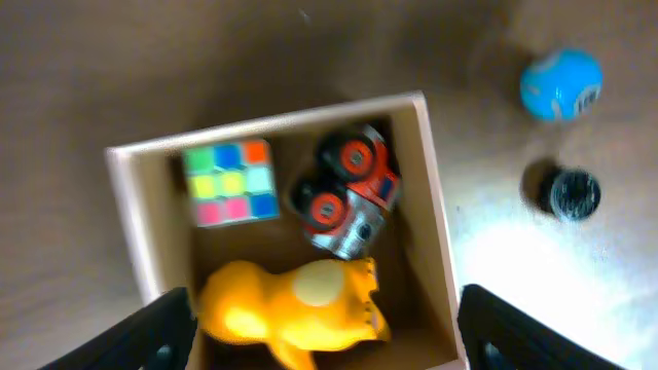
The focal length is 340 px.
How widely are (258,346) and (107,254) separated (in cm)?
15.4

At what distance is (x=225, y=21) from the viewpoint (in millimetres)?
286

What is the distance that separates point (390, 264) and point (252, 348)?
0.148 m

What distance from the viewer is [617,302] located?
1.161 ft

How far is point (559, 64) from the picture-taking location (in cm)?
27.5

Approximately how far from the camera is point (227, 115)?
291 mm

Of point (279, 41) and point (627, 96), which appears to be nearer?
point (279, 41)

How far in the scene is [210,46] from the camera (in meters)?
0.286

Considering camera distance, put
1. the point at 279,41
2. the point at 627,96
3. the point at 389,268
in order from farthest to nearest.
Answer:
the point at 627,96
the point at 389,268
the point at 279,41

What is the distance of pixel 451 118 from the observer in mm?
318

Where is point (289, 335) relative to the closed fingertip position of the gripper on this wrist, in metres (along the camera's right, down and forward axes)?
(-0.028, 0.071, 0.137)

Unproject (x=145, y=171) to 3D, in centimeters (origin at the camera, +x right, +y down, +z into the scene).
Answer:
(-11.7, -1.0, 21.0)

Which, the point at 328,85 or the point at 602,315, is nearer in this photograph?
the point at 328,85

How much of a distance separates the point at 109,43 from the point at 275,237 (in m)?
0.215

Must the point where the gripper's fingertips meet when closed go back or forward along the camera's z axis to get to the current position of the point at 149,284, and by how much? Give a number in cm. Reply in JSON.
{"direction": "forward", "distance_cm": 9.9}

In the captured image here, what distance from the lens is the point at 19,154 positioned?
10.65 inches

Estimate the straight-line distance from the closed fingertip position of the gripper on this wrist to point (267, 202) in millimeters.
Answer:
155

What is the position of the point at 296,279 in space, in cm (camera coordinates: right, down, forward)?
(-2.5, 6.9, 24.9)

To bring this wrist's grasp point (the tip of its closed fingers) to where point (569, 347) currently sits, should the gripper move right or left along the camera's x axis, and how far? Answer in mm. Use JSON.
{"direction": "right", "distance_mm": 44}

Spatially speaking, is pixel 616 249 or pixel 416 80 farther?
pixel 616 249

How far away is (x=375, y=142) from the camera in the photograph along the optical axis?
9.88 inches

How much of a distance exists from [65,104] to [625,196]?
1.777 feet

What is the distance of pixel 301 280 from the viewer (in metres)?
0.246

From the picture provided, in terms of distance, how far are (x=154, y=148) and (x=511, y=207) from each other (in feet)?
1.041

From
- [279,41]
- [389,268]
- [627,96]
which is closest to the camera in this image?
[279,41]

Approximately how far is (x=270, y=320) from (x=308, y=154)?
0.464 feet

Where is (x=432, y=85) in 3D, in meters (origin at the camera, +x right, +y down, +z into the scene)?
(0.096, -0.095, 0.314)
